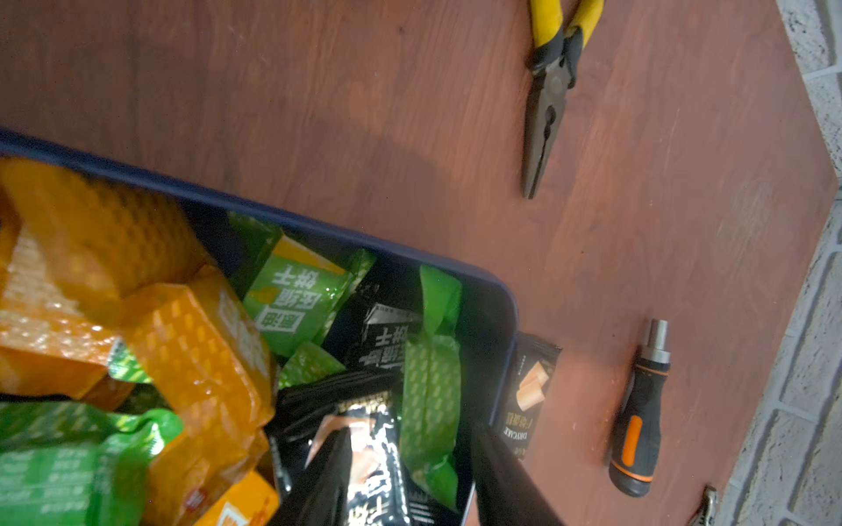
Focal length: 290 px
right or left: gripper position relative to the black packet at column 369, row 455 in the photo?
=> Right.
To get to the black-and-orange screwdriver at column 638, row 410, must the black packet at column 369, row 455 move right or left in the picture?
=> Right.
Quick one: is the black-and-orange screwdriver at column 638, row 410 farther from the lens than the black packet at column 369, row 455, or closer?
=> Farther.
